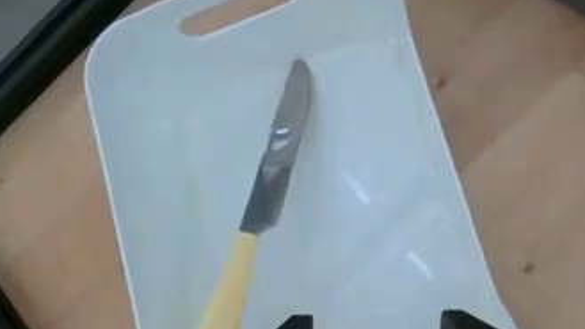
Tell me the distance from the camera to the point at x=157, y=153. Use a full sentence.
The camera is separated from the point at x=157, y=153 by 279 millimetres.

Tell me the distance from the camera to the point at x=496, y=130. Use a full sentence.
The camera is separated from the point at x=496, y=130 by 282 millimetres.

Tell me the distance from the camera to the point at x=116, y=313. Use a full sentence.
The camera is separated from the point at x=116, y=313 by 315 millimetres.

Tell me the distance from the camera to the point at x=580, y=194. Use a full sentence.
The camera is separated from the point at x=580, y=194 by 264 millimetres.

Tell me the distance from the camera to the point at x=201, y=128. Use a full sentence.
The camera is separated from the point at x=201, y=128 by 320 millimetres.

